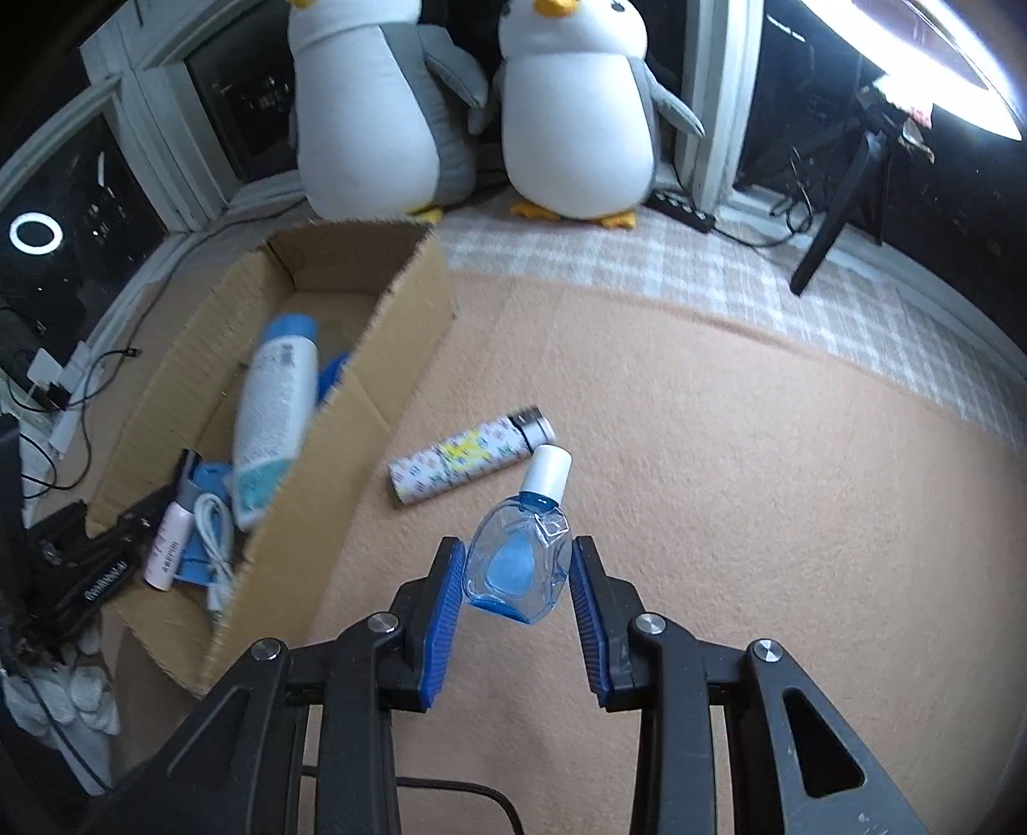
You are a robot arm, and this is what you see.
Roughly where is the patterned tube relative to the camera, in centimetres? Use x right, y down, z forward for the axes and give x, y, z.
(-1.7, 0.1, 18.9)
